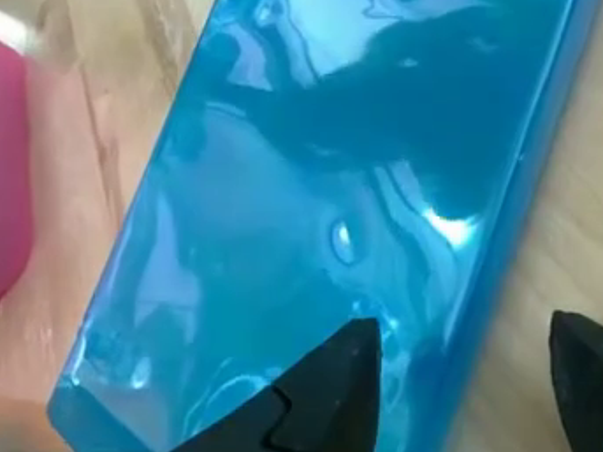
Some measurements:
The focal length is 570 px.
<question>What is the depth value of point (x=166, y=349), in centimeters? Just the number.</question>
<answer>18.3</answer>
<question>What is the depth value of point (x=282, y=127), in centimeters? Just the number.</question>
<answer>17.3</answer>
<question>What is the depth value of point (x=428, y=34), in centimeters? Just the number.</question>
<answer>14.2</answer>
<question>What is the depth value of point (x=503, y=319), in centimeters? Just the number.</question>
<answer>11.6</answer>
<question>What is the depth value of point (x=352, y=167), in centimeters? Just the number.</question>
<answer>14.9</answer>
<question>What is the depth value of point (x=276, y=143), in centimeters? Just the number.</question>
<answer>17.3</answer>
